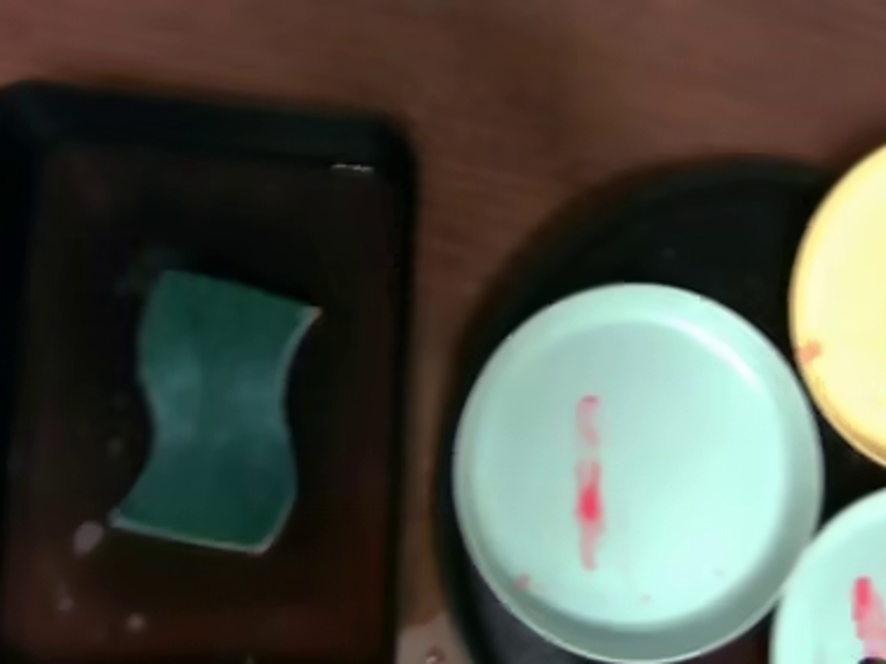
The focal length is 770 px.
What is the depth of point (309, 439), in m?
0.367
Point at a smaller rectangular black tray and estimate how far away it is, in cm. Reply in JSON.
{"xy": [34, 215], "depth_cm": 35.1}
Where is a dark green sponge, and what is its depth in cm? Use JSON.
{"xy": [215, 410], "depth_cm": 33.5}
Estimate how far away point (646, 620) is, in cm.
38.5
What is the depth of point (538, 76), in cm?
40.5
